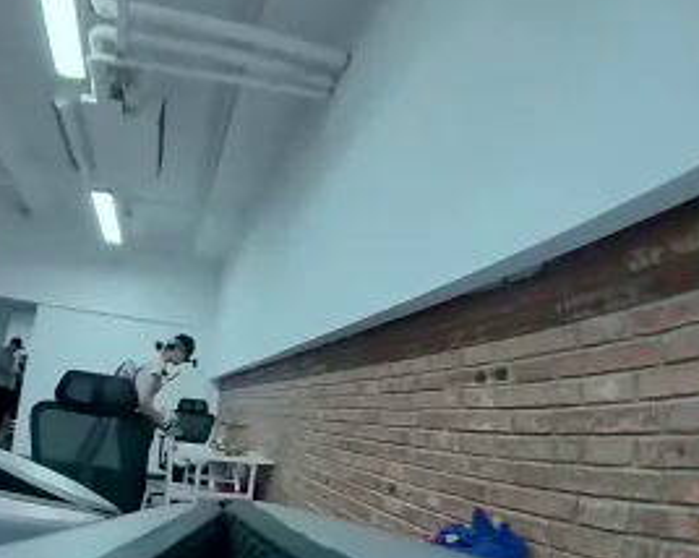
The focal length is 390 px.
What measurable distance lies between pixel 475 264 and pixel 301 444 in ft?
5.021

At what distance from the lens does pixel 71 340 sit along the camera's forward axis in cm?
413.4

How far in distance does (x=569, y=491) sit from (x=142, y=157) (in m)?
3.085

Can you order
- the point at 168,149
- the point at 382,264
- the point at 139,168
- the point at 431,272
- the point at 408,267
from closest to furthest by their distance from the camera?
1. the point at 431,272
2. the point at 408,267
3. the point at 382,264
4. the point at 139,168
5. the point at 168,149

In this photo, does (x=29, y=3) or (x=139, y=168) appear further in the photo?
(x=139, y=168)

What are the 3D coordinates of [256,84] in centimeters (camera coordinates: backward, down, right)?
(-202.4, -107.3, -45.8)

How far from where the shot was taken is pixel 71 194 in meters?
3.905

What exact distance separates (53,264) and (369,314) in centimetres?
485.2

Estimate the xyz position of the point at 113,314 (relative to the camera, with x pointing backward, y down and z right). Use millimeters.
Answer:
(-4427, 432, -2999)

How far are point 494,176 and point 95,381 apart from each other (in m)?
1.596

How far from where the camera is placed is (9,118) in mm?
2591

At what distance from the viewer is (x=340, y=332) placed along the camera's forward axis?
1.688 metres

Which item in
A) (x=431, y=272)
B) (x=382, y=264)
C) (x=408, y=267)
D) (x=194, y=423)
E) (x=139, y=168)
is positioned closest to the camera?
(x=431, y=272)

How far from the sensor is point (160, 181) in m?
3.589

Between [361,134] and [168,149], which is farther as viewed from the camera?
[168,149]

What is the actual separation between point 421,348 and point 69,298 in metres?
4.811

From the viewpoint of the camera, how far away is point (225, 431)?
8.778 feet

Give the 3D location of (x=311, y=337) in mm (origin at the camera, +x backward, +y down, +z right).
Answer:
(-1862, 277, -172)

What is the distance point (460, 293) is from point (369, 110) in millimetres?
953

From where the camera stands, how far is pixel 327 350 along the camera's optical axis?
2.012 m

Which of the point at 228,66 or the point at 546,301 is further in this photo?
the point at 228,66

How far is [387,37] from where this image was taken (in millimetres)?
1590

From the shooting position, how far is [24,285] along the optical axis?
13.134ft
